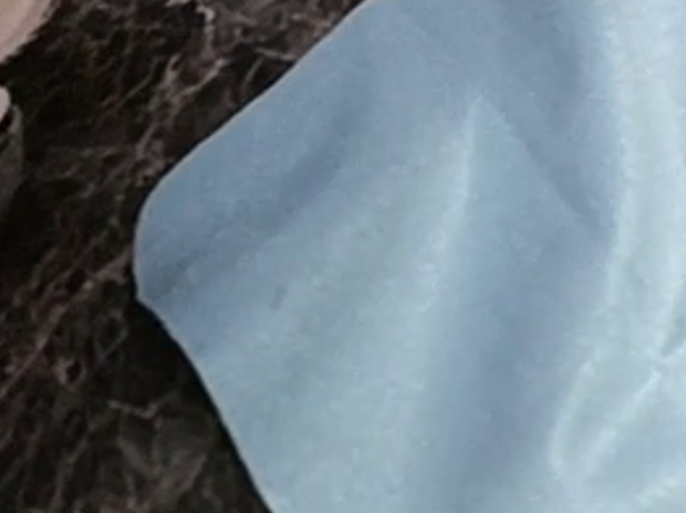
The z-distance from the camera to the surface at <11, 210> is 4.5 in.
Seen from the camera, the surface at <56, 336> lies at a depth of 4.3 in.
The distance separating the surface at <56, 336> and the surface at <462, 202> is roughly 2.1 in.
The distance between the camera and the surface at <380, 3> comes out to 4.7 in.
